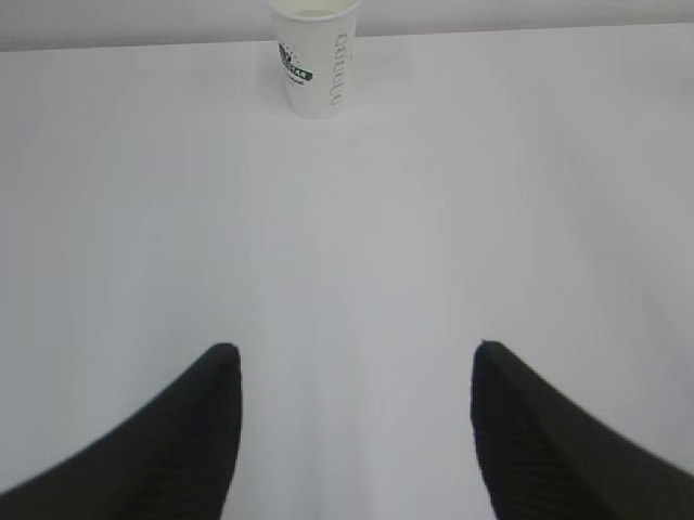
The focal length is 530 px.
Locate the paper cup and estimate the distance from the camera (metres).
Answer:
[316, 56], 0.476 metres

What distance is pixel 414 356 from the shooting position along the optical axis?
0.377 m

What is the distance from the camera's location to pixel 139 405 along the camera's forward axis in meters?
0.352

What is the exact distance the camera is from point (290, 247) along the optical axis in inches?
17.19

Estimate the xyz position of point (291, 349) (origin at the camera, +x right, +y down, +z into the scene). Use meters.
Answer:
(-0.040, 0.076, 0.379)

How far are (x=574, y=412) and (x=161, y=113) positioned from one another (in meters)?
0.530

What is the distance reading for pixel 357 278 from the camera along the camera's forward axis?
41.8 centimetres

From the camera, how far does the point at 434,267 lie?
42.8cm

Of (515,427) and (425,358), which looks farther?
(425,358)

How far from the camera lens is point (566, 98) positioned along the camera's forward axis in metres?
0.567

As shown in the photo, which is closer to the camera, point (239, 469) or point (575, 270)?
point (239, 469)

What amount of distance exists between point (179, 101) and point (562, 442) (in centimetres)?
54.6

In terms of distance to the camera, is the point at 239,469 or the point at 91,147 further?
the point at 91,147

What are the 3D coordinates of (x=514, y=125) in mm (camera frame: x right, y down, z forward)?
(169, -118, 540)

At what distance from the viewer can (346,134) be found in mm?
526

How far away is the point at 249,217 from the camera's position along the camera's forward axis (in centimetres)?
45.6

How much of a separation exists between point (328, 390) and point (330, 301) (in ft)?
0.232

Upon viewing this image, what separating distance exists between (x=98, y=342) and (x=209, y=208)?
14.2 cm
